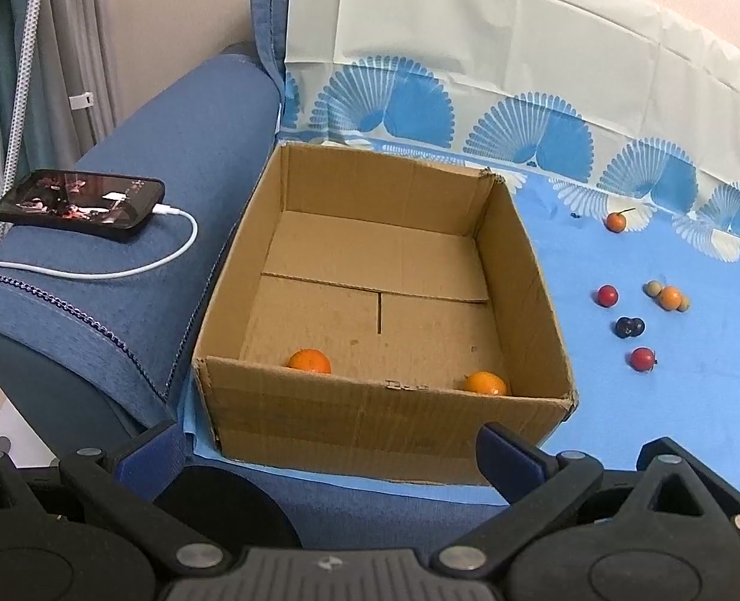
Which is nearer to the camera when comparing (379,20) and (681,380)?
(681,380)

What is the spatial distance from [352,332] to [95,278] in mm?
257

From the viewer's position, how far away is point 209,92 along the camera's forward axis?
1.896ft

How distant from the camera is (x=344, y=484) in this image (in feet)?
1.204

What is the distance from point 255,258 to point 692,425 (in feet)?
1.857

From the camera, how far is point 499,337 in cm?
47.2

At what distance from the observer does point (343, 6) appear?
65.5cm

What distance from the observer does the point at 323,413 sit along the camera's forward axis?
12.21 inches

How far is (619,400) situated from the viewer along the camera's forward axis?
18.36 inches

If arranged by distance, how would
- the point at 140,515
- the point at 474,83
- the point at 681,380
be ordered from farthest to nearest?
the point at 474,83
the point at 681,380
the point at 140,515

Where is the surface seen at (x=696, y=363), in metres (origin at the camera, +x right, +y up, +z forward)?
(0.479, -0.085, 0.520)

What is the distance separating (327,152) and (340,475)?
14.62 inches

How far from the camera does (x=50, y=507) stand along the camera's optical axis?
7.0 cm

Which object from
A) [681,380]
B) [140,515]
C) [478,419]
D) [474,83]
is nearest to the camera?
[140,515]

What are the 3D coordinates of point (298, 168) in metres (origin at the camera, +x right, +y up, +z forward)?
(-0.088, 0.167, 0.541)

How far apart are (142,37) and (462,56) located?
2.405ft

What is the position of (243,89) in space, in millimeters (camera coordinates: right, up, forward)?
(-191, 332, 625)

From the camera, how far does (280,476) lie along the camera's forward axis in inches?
14.34

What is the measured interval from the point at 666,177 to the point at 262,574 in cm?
104.1

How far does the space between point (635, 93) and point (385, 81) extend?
506 mm

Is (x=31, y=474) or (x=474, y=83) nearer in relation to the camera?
(x=31, y=474)

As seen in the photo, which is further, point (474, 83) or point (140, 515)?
point (474, 83)

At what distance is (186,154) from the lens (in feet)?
1.463
